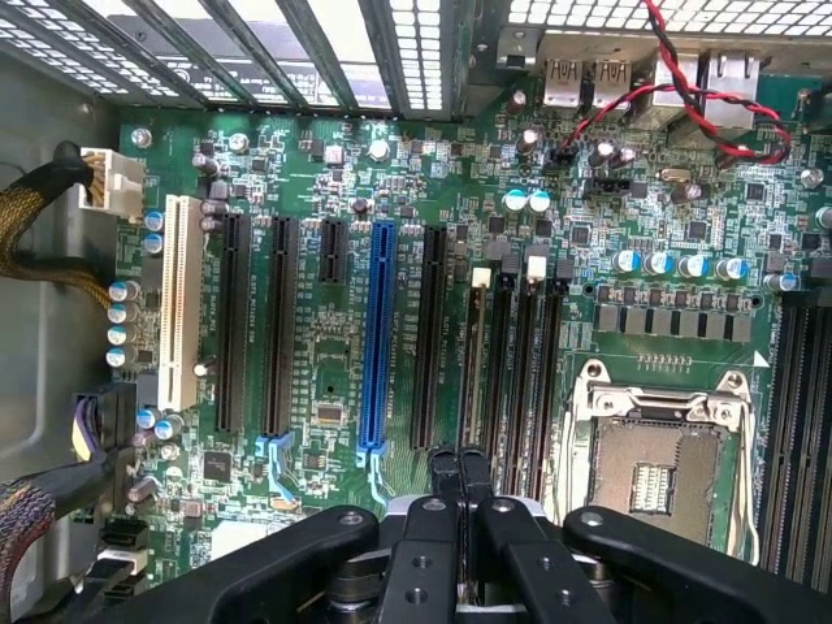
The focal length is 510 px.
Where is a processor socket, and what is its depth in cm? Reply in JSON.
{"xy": [657, 468], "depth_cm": 20.7}
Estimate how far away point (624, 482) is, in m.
0.207
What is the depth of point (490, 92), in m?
0.204
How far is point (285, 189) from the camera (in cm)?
21.0
